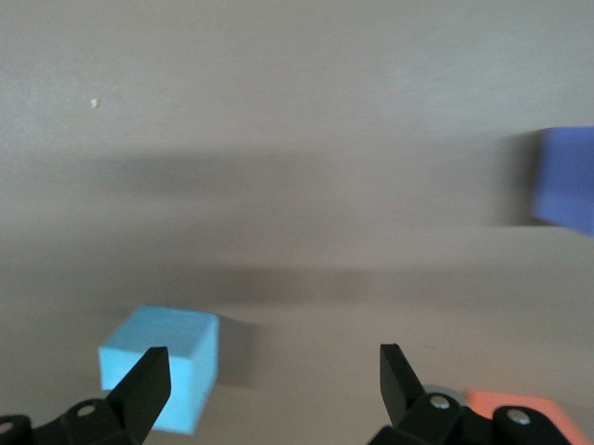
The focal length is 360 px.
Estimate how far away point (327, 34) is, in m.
0.223
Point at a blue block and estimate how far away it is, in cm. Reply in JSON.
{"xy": [563, 197], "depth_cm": 21.1}
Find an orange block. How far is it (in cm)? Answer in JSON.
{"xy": [484, 402], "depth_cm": 27.9}
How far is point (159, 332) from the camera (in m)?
0.248
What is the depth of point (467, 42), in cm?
21.9
